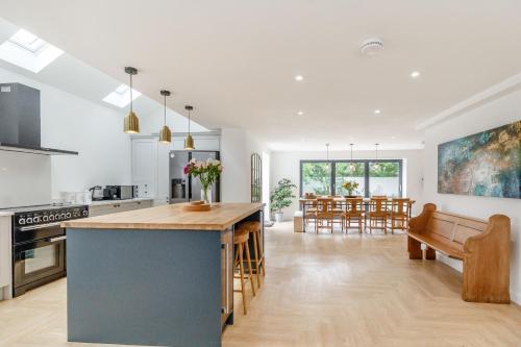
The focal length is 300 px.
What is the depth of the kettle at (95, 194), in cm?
552.3
